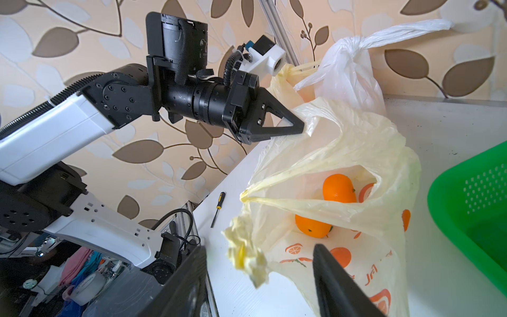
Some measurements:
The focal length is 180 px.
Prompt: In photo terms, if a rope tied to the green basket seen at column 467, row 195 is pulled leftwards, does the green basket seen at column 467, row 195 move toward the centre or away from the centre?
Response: toward the centre

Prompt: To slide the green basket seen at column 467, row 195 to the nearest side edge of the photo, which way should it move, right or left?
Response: right

